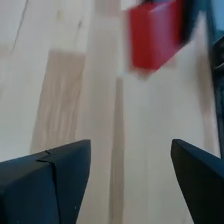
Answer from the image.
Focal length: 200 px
the red bar at (155, 33) lateral offset from jaws (inches; count left as positive) = -0.4
end effector approach offset of the red bar at (155, 33) (inches) = 0.2
Gripper-view vertical move to the red bar at (155, 33) = up
